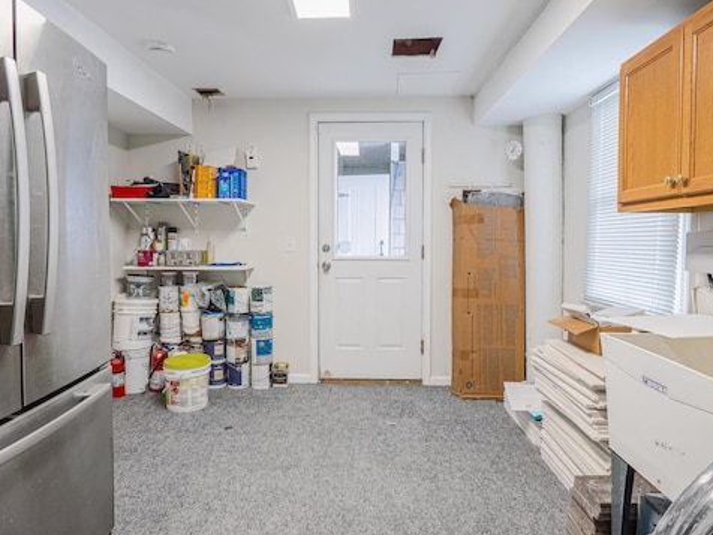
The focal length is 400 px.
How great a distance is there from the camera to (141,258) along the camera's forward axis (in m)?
3.29

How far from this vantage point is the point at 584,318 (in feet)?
7.26

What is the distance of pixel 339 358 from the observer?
351 centimetres

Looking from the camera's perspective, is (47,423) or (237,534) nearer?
(47,423)

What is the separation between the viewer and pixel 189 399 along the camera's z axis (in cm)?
290

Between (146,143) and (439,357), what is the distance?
3.13 metres

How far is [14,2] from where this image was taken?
1.04 metres

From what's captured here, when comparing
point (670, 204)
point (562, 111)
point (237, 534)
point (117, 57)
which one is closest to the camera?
point (670, 204)

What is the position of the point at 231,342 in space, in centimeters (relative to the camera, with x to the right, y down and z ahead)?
(-102, 59, 331)

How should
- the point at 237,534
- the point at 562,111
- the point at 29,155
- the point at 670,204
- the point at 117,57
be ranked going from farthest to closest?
the point at 562,111, the point at 117,57, the point at 237,534, the point at 670,204, the point at 29,155

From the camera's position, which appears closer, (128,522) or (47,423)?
(47,423)

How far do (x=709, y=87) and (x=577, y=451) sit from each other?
5.40 feet

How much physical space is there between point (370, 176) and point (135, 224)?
2.09 m

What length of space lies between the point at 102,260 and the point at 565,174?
3.04m

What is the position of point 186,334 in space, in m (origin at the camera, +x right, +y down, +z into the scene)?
(-1.38, 0.53, 3.30)

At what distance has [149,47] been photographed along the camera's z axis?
7.64 feet

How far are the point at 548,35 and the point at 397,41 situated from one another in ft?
2.71

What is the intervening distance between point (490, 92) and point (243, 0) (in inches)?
70.5

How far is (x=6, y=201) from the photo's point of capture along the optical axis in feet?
3.36

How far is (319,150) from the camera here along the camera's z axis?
3.34 metres

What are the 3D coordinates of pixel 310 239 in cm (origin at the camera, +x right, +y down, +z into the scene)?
(-39, -25, 340)

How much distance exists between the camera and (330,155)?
3338 millimetres

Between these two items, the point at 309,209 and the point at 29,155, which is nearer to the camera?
the point at 29,155
